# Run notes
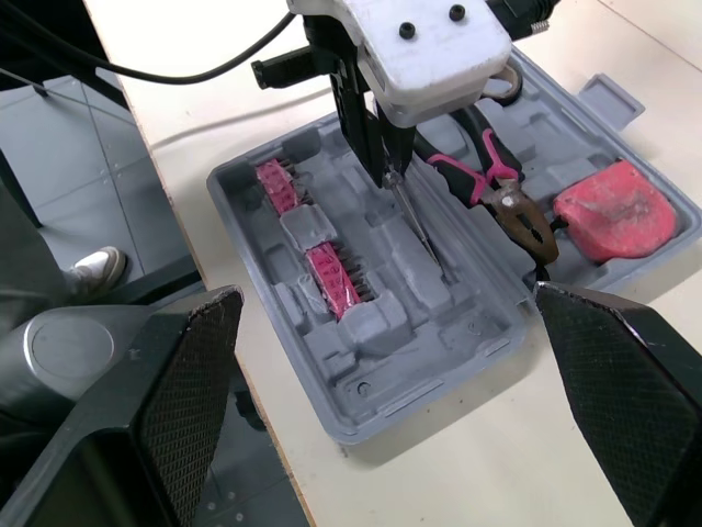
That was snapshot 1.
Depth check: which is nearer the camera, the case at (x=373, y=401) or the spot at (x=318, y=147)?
case at (x=373, y=401)
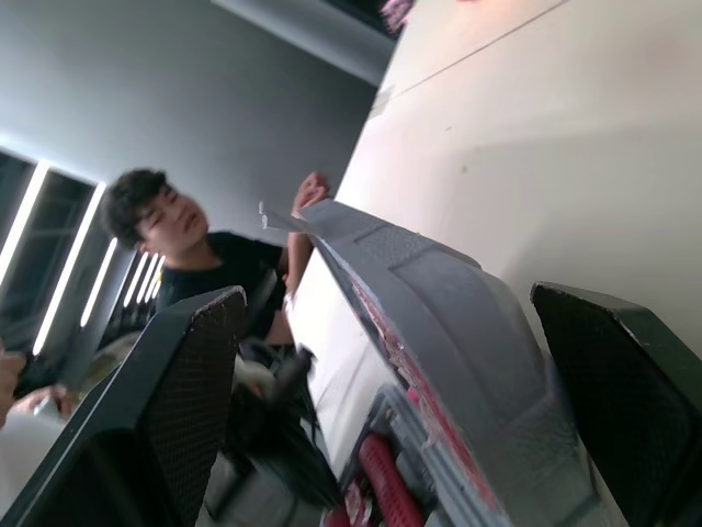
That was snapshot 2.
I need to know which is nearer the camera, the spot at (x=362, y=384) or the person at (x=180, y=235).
spot at (x=362, y=384)
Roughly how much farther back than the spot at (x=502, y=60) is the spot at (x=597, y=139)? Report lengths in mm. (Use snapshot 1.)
142
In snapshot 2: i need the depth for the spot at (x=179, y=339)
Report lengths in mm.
66
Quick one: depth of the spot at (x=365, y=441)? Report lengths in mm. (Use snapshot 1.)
221
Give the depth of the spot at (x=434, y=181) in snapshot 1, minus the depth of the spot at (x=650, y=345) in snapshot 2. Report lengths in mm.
210
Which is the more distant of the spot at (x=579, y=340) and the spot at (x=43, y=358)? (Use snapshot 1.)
spot at (x=43, y=358)
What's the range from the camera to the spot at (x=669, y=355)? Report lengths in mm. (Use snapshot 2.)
62
